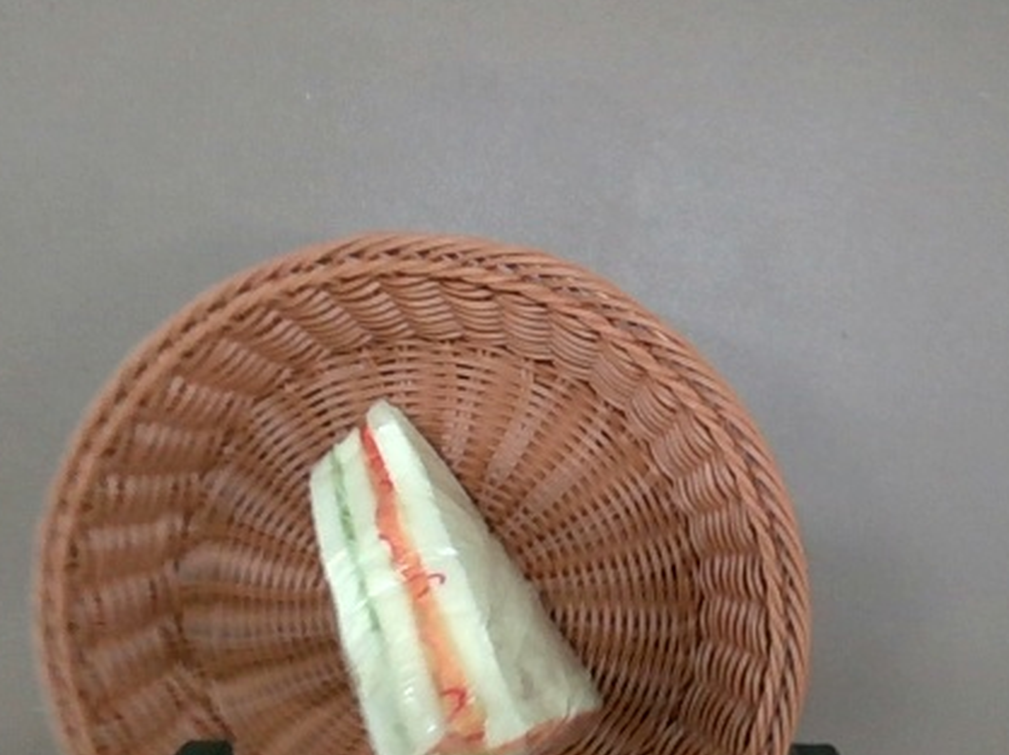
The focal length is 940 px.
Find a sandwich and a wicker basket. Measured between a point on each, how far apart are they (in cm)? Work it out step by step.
Sandwich: at (438, 611), depth ~ 30.2 cm
Wicker basket: at (172, 473), depth ~ 37.5 cm
Gap across the image ~ 12.6 cm
Depth gap = 37.5 - 30.2 = 7.3 cm
Distance = sqrt(gap across the image**2 + depth gap**2) = sqrt(12.6**2 + 7.3**2) = 14.6 cm
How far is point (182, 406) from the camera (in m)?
0.36
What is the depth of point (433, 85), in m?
0.38
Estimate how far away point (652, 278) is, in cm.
38.9
